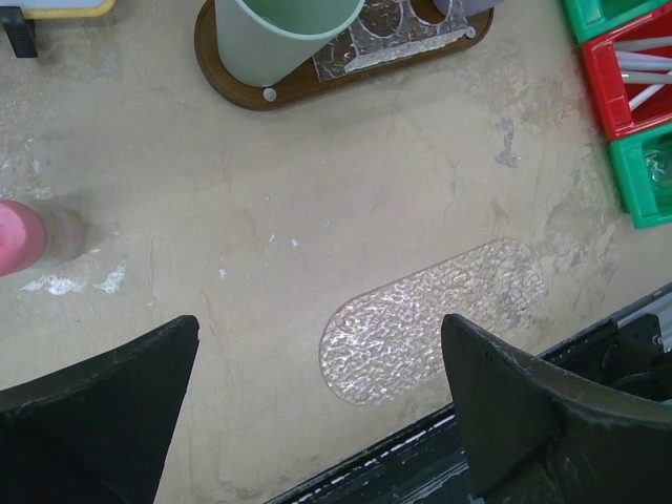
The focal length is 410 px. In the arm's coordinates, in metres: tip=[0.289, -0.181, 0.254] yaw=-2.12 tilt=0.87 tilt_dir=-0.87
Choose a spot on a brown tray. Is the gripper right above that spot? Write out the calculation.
Brown tray: pixel (301, 84)
Going straight down, the gripper lands at: (237, 278)
Error right in the picture: about 0.051 m
Error up in the picture: about 0.170 m
Picture right, in the arm's axes = (cos(yaw), sin(yaw)) = (cos(-2.12), sin(-2.12)) = (-0.522, -0.853)
Picture up, in the arm's axes = (-sin(yaw), cos(yaw)) = (0.853, -0.522)
Move = error right * picture right + error up * picture up = 0.051 * (-0.522, -0.853) + 0.170 * (0.853, -0.522) = (0.118, -0.132) m
New position = tip + move = (0.289, -0.181) + (0.118, -0.132) = (0.407, -0.313) m
Length of the move = sqrt(0.118^2 + (-0.132)^2) = 0.177 m
Lined up (within 0.02 m)? 0.177 >= 0.02, so no
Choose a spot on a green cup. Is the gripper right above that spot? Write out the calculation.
Green cup: pixel (267, 37)
Going straight down, the gripper lands at: (237, 278)
Error right in the picture: about -0.002 m
Error up in the picture: about 0.145 m
Picture right, in the arm's axes = (cos(yaw), sin(yaw)) = (cos(-2.12), sin(-2.12)) = (-0.522, -0.853)
Picture up, in the arm's axes = (-sin(yaw), cos(yaw)) = (0.853, -0.522)
Move = error right * picture right + error up * picture up = -0.002 * (-0.522, -0.853) + 0.145 * (0.853, -0.522) = (0.125, -0.074) m
New position = tip + move = (0.289, -0.181) + (0.125, -0.074) = (0.414, -0.255) m
Length of the move = sqrt(0.125^2 + (-0.074)^2) = 0.145 m
Lined up (within 0.02 m)? 0.145 >= 0.02, so no
